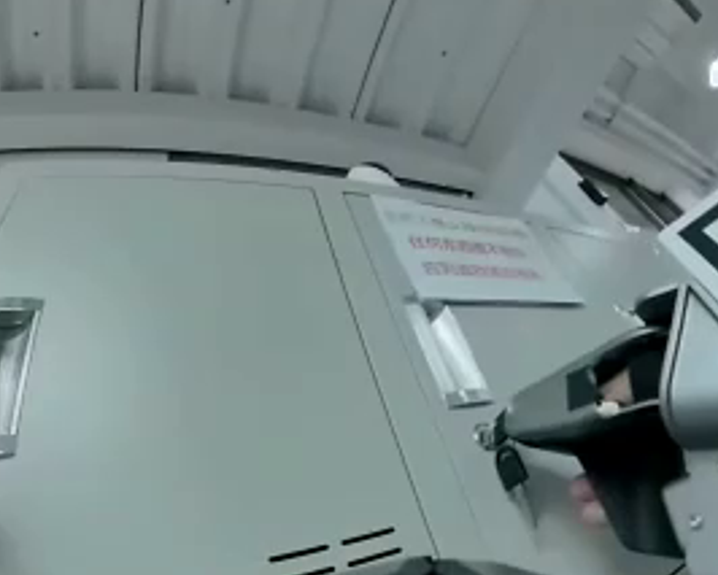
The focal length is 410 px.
farther from camera: the paper notice at (481, 249) or the point at (692, 28)?
Answer:
point at (692, 28)
Range to the point at (322, 155) in cm?
Answer:
138.1
i need the depth for the point at (336, 333)
Give it in cm.
Answer:
28.4
The point at (98, 128) farther than the point at (303, 214) by in cm?
Answer:
73.5
